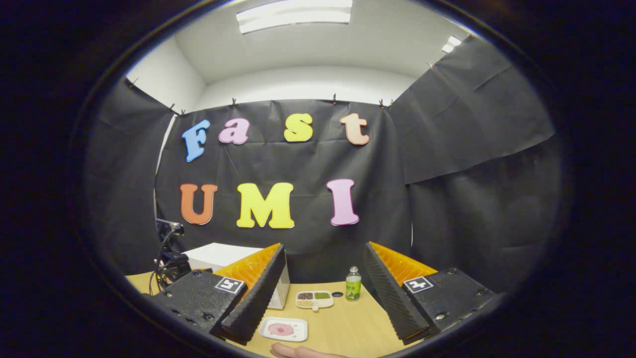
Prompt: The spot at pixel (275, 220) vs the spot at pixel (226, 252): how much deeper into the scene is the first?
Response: About 26.6 centimeters

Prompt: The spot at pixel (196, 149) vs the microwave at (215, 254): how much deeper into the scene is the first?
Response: About 32.1 centimeters

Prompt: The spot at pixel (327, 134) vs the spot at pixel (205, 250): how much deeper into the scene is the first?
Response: About 45.0 centimeters

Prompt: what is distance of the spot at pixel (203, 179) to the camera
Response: About 83.4 centimeters

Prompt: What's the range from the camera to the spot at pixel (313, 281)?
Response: About 75.8 centimeters

